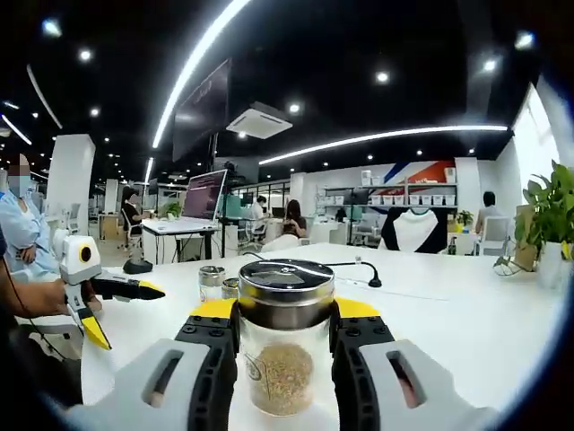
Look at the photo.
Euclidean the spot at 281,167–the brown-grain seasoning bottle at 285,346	586 cm.
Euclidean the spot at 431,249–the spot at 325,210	479 cm.
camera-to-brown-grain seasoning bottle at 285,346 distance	8 cm.
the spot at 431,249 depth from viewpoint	77 cm.
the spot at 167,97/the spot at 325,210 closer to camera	The spot at 167,97.
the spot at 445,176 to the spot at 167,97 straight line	618 cm.
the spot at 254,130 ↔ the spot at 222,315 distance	363 cm.
